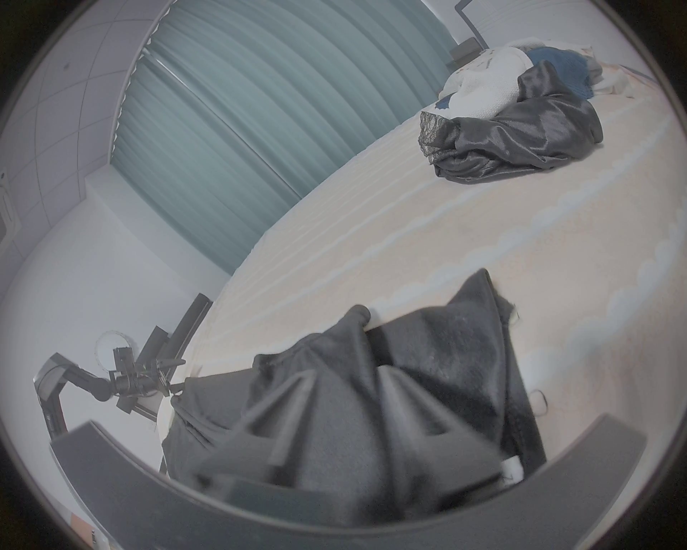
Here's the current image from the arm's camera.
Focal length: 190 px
Roughly how far is the spot at x=196, y=264 from the spot at x=315, y=180 in the actual scene? (Unit: metres) Leave out the unit.
1.87

How far away from the viewer does the spot at x=205, y=290 sit? (Unit: metres) Leave out the unit.
2.02

Nearer to camera: the spot at x=196, y=264, or the spot at x=315, y=180?
spot at x=315, y=180

